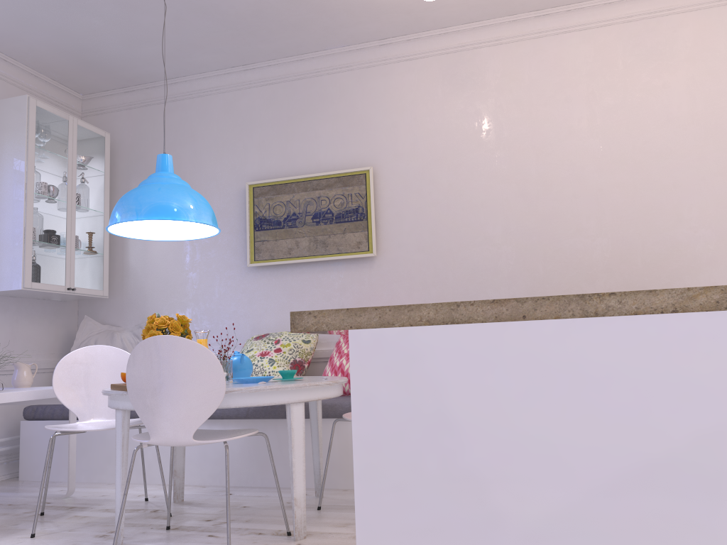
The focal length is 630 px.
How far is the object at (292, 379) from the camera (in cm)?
298.0
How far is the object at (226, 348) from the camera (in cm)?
305.4
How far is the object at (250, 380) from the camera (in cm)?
291.6
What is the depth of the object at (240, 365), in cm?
321.1
